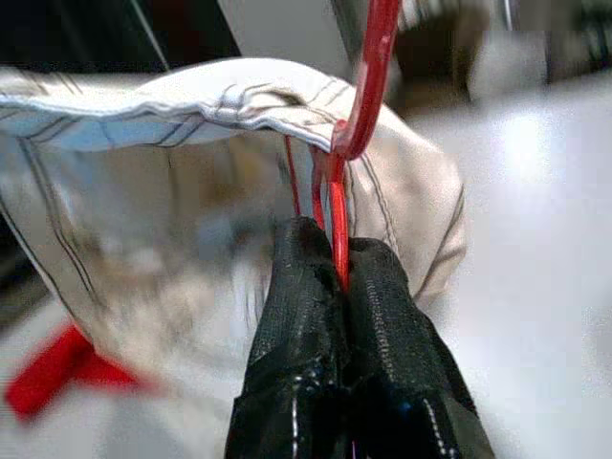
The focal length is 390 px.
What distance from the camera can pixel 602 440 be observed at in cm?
19.0

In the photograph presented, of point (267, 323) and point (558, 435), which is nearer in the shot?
point (267, 323)

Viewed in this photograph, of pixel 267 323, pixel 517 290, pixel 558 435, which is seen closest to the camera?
pixel 267 323

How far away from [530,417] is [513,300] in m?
0.09

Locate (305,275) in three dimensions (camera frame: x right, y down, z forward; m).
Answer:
(0.001, 0.009, 0.070)

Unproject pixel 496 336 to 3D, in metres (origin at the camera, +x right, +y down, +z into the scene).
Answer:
(0.131, 0.074, 0.258)

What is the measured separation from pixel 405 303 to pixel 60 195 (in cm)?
27.0

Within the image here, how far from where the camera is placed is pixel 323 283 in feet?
0.22

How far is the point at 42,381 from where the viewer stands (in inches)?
15.65

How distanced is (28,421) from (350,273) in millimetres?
430

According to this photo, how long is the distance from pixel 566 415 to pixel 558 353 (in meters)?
0.04

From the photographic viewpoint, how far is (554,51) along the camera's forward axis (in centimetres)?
109.1

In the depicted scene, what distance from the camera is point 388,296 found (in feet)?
0.22

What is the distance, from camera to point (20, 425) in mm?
368

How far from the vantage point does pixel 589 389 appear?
21.1 cm

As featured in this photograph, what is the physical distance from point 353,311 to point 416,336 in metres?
0.01

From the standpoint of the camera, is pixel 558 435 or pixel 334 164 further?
pixel 558 435

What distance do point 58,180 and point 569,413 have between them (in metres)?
0.33

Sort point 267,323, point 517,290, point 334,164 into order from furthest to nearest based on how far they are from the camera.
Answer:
point 517,290 > point 334,164 > point 267,323

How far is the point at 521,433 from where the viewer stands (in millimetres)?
205

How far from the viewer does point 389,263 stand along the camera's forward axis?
0.08 m

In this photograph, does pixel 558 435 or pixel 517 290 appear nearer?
pixel 558 435

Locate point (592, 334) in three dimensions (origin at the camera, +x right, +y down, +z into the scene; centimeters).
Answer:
(17.8, 6.7, 23.6)
